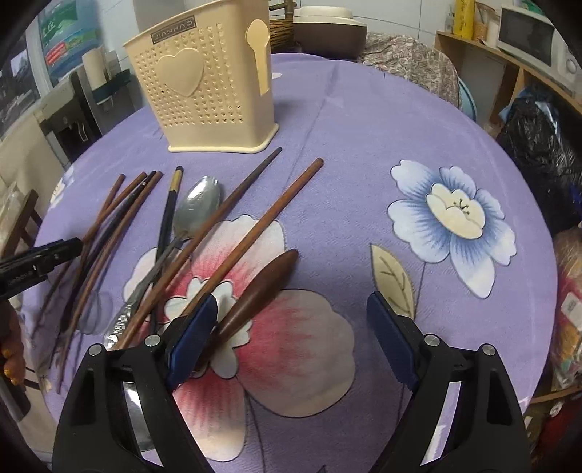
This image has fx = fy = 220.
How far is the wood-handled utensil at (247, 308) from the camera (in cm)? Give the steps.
Actual size ≈ 1.3 cm
Edges: (237, 299), (254, 315)
Size in the image = √((254 − 237)² + (315 − 299)²) = 23 px
Distance from the camera = focal length × actual size ÷ size in the image = 220 × 1.3 ÷ 23 = 12.4 cm
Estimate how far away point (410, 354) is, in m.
0.065
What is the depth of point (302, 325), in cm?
11.8
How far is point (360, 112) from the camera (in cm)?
25.6
